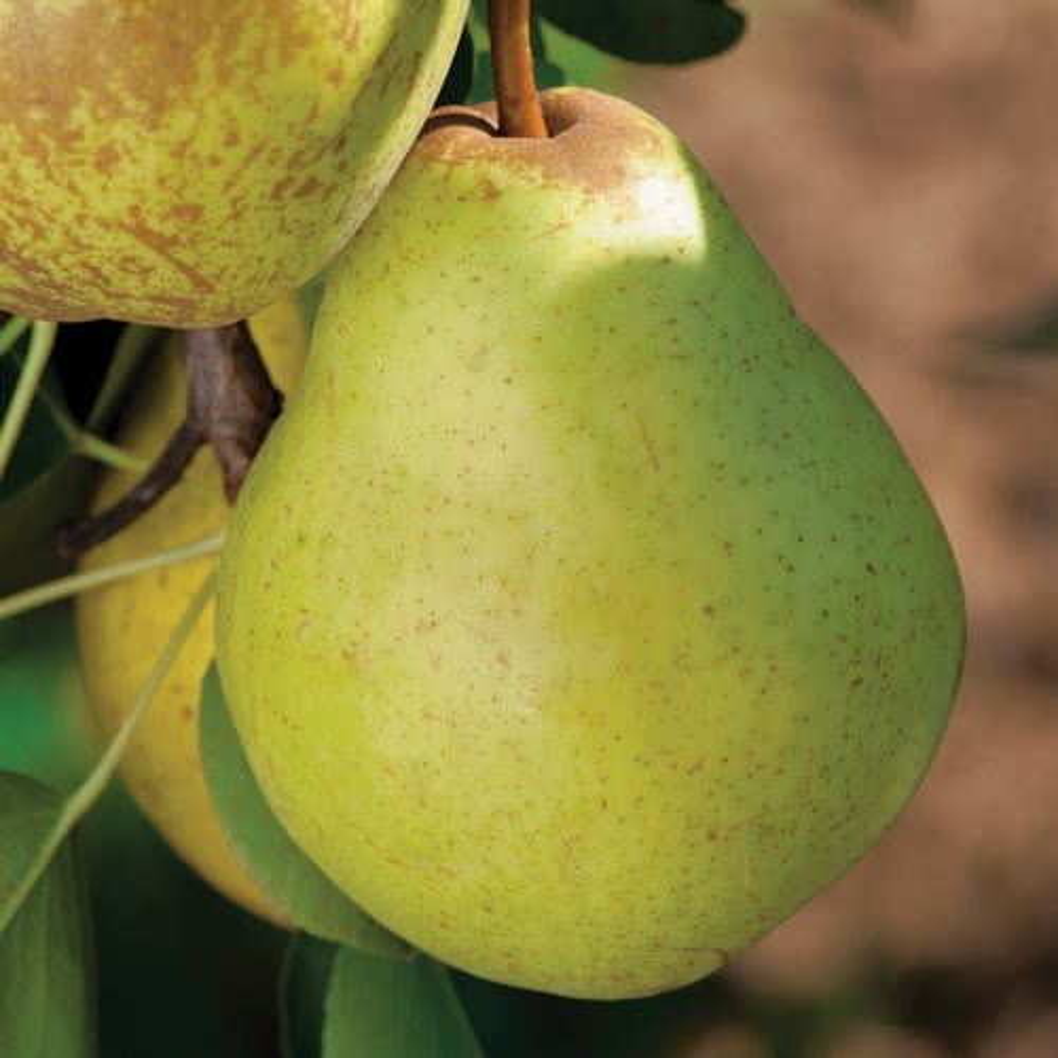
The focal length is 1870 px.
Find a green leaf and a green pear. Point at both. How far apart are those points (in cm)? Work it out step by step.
Green leaf: at (276, 841), depth ≈ 21.7 cm
Green pear: at (578, 572), depth ≈ 17.4 cm
Difference across the image ≈ 4.7 cm
Depth difference = 21.7 − 17.4 = 4.3 cm
Distance = √(difference across the image² + depth difference²) = √(4.7² + 4.3²) = 6.4 cm
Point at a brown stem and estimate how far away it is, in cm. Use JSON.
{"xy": [208, 422], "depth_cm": 22.9}
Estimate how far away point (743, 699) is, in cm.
17.7
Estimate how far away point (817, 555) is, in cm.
17.9
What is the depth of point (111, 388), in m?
0.265
